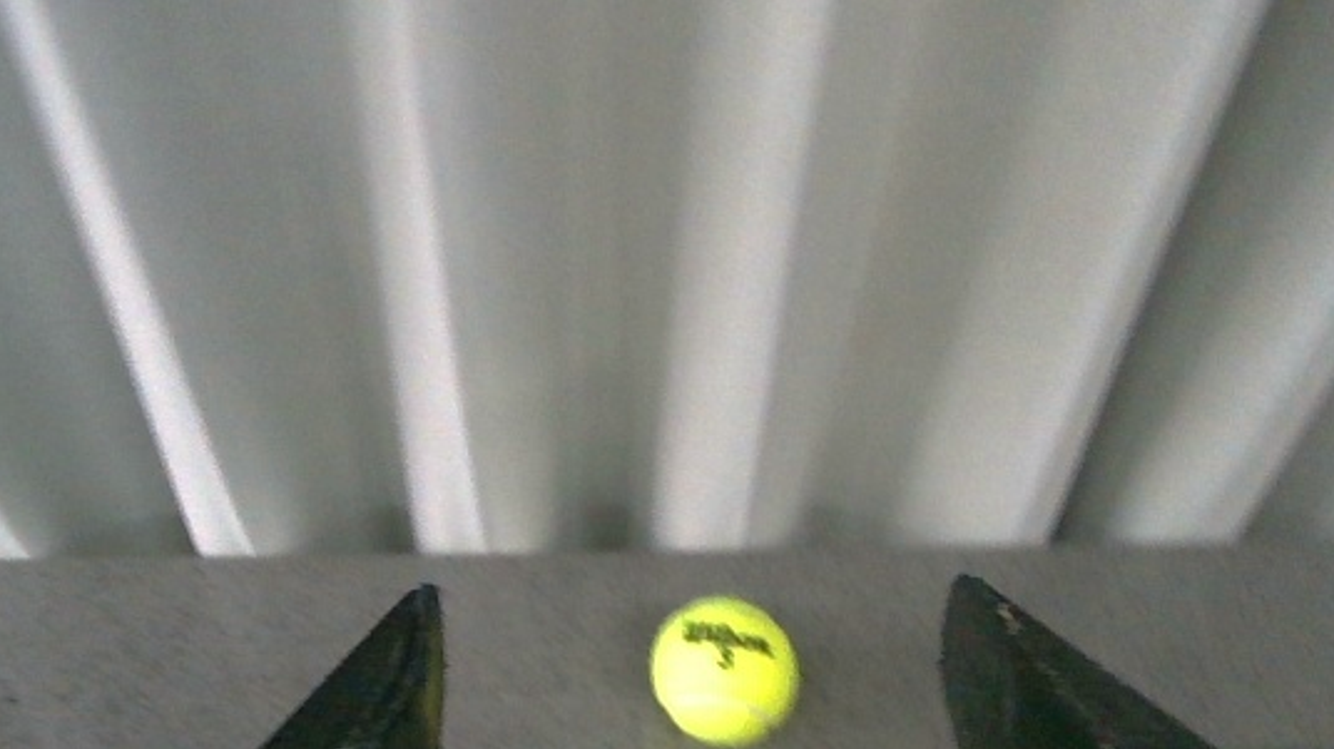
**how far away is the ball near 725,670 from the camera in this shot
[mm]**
463 millimetres

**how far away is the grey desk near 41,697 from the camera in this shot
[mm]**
500 millimetres

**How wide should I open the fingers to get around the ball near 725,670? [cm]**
7.2 centimetres

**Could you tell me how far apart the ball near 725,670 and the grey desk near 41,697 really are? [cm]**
34.5 centimetres

